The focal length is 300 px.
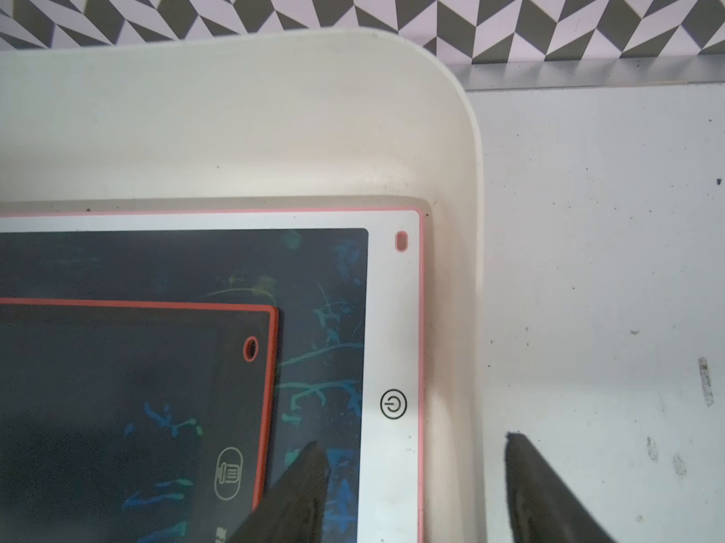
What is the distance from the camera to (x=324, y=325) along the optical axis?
0.464ft

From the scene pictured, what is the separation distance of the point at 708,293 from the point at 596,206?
0.072m

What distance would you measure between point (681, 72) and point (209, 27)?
31.3 cm

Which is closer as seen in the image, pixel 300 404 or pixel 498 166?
pixel 300 404

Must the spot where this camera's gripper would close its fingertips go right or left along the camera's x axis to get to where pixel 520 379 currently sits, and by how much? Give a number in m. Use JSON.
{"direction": "right", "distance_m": 0.077}

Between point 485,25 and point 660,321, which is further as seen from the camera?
point 485,25

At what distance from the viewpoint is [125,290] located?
151 millimetres

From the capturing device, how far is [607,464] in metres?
0.140

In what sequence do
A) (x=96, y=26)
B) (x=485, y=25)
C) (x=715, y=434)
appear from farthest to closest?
(x=96, y=26) > (x=485, y=25) > (x=715, y=434)

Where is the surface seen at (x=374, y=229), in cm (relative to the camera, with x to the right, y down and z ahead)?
(0.7, -1.9, 15.0)

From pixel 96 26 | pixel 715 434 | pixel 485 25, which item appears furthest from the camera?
pixel 96 26

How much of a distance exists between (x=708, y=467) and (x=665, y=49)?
235 millimetres

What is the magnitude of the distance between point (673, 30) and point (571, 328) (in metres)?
0.189

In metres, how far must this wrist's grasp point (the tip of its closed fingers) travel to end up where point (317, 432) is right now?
0.056

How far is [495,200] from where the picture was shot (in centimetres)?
18.5

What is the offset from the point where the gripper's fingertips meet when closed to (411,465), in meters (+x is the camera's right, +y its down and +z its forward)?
(0.014, 0.029, 0.041)

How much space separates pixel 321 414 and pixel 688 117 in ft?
0.924

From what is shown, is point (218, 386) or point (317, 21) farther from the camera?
point (317, 21)

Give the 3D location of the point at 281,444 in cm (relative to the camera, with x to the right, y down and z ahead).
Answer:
(-3.6, 7.3, 14.0)

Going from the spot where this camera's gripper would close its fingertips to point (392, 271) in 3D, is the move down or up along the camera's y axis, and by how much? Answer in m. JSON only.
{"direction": "up", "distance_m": 0.053}

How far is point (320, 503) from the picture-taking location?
0.247ft

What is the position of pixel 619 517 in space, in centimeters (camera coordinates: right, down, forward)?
(12.3, 11.1, 13.4)

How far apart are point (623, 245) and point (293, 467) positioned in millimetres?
203

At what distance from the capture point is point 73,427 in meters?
0.148

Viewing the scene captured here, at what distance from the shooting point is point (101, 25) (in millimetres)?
216

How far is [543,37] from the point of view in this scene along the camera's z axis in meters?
0.193

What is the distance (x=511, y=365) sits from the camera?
158 millimetres
